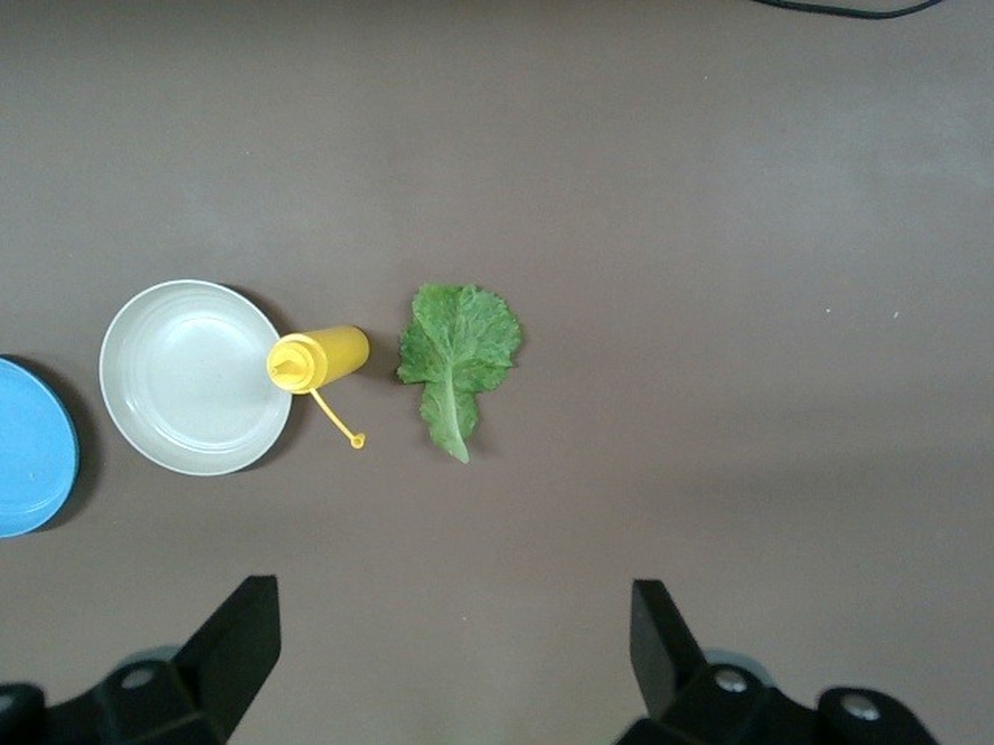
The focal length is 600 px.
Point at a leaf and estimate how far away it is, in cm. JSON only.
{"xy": [460, 342], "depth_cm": 58.1}
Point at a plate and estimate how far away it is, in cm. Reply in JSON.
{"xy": [191, 396], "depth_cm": 61.6}
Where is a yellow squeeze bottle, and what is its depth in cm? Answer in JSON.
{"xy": [308, 360], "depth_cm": 45.7}
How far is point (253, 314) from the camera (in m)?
0.587
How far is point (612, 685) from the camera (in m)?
0.649
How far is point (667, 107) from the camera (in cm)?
55.6
